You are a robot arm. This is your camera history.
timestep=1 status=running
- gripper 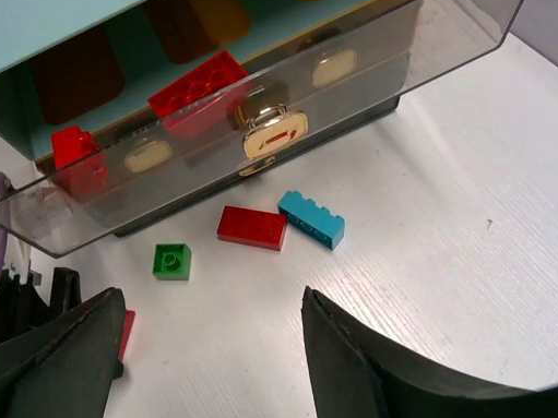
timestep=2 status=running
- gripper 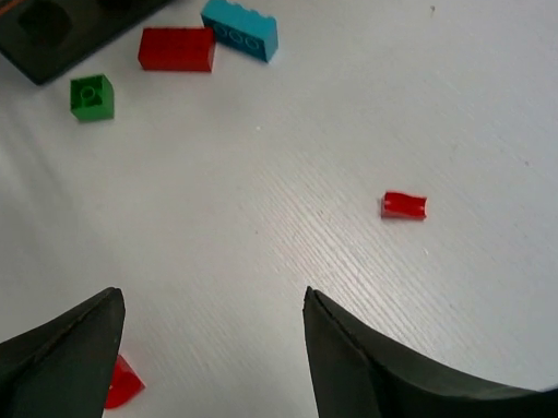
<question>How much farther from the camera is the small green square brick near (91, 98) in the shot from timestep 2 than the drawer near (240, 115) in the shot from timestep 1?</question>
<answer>135 millimeters</answer>
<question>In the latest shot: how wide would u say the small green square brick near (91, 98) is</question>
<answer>37 millimeters</answer>
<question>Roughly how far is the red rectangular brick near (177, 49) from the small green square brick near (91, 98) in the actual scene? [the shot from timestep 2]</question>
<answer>86 millimeters</answer>
